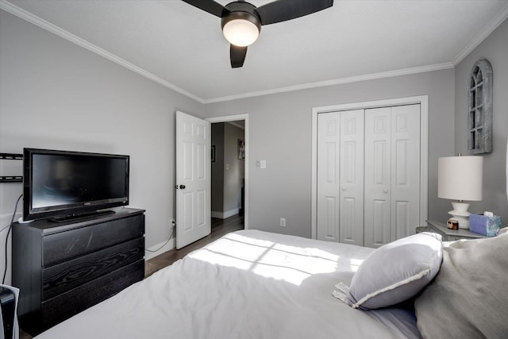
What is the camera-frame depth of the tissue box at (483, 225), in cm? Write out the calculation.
Edges: (469, 225), (501, 225)
True size across the line of sight ≈ 24.6 cm
Apparent size = 501 − 469 = 32 px
Focal length ≈ 220 px
Depth = focal length × true size / apparent size = 220 × 24.6 / 32 = 169.1 cm
